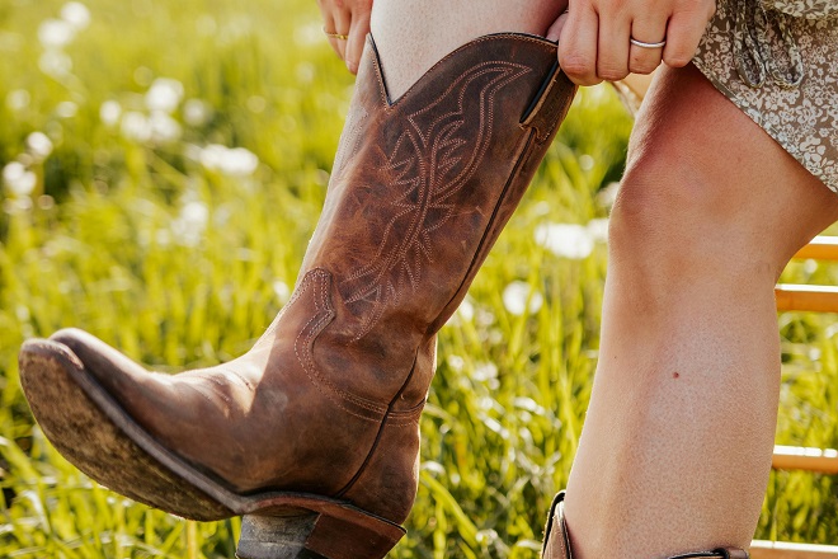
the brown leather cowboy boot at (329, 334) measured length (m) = 0.415
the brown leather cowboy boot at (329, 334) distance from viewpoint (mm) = 1194
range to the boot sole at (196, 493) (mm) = 1112
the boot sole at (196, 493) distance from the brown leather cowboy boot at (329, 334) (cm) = 15.3
